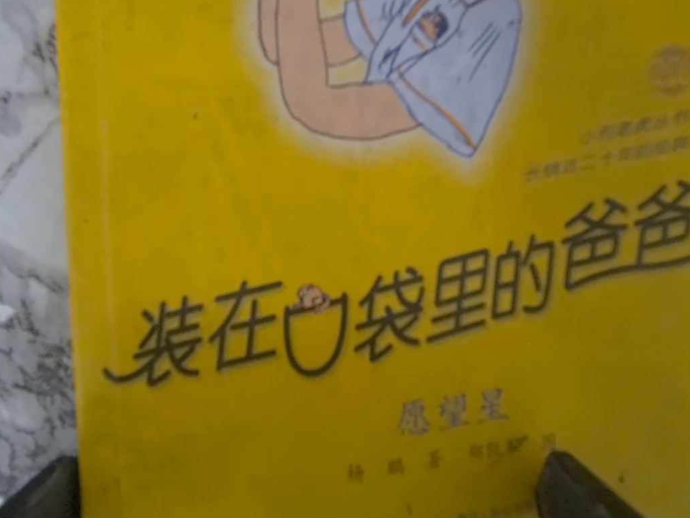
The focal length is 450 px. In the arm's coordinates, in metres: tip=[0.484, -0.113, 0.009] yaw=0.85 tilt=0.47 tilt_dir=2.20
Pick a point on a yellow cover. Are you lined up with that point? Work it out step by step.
Yellow cover: pixel (413, 238)
Spot straight below the gripper: (299, 471)
Offset right in the image ≈ 0.021 m
Offset up in the image ≈ 0.045 m
Image right, in the arm's axes = (cos(yaw), sin(yaw)) = (cos(0.85), sin(0.85)) = (0.660, 0.751)
Image up, in the arm's axes = (-sin(yaw), cos(yaw)) = (-0.751, 0.660)
Move = offset right × image right + offset up × image up = 0.021 × (0.660, 0.751) + 0.045 × (-0.751, 0.660) = (-0.020, 0.045) m
Target = tip + move = (0.484, -0.113) + (-0.020, 0.045) = (0.464, -0.068) m
Distance to move = √((-0.020)² + 0.045²) = 0.049 m
Lined up (within 0.02 m)? 0.049 ≥ 0.02, so no
